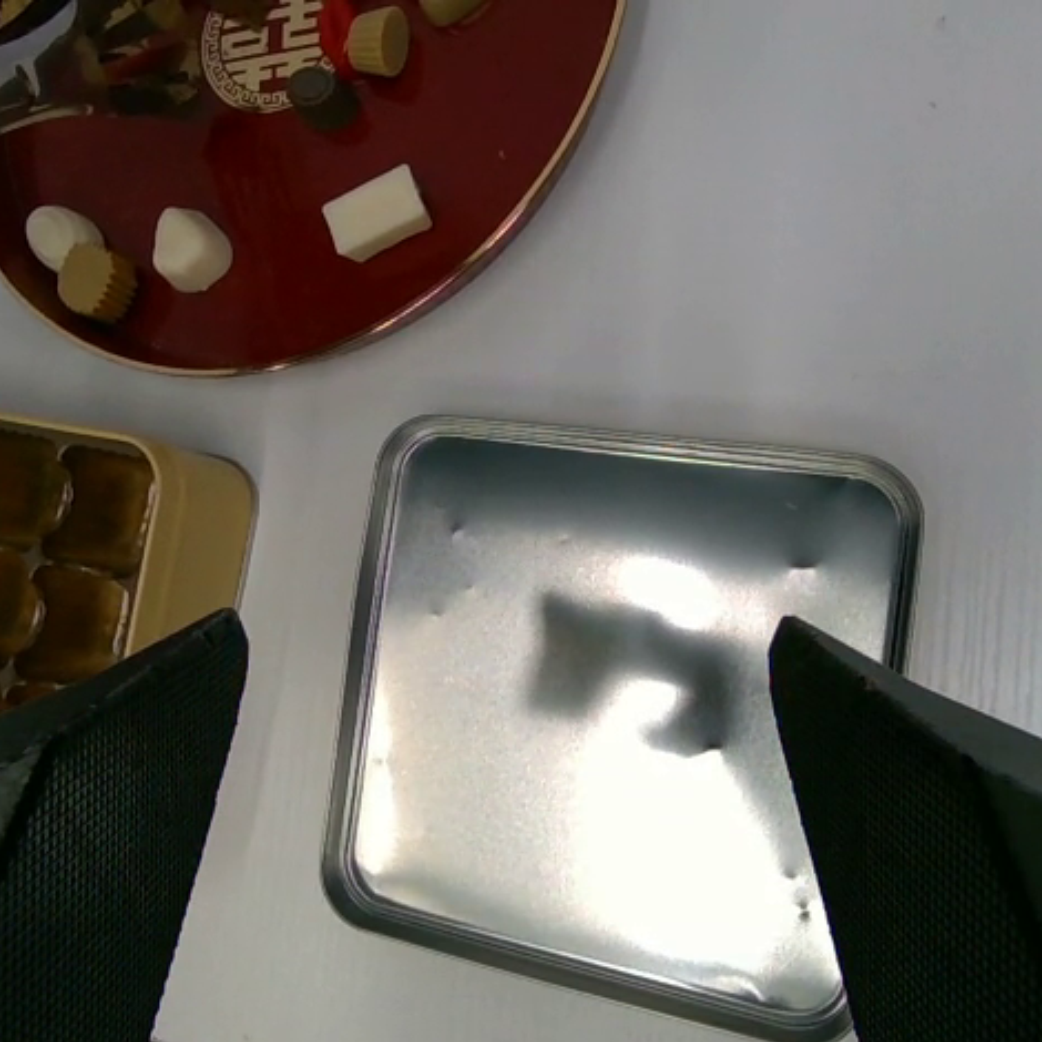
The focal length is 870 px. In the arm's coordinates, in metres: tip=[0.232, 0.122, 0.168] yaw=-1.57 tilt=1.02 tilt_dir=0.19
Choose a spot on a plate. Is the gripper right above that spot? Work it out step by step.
Plate: pixel (488, 105)
Going straight down, the gripper lands at: (644, 635)
Offset right in the picture ≈ -0.054 m
Offset up in the picture ≈ 0.198 m
Picture right, in the arm's axes = (cos(yaw), sin(yaw)) = (cos(-1.57), sin(-1.57)) = (0.001, -1.000)
Picture up, in the arm's axes = (-sin(yaw), cos(yaw)) = (1.000, 0.001)
Move = offset right × picture right + offset up × picture up = -0.054 × (0.001, -1.000) + 0.198 × (1.000, 0.001) = (0.198, 0.054) m
Goal = tip + move = (0.232, 0.122) + (0.198, 0.054) = (0.430, 0.176) m
Length of the move = √(0.198² + 0.054²) = 0.205 m
Lined up (within 0.02 m)? 0.205 ≥ 0.02, so no
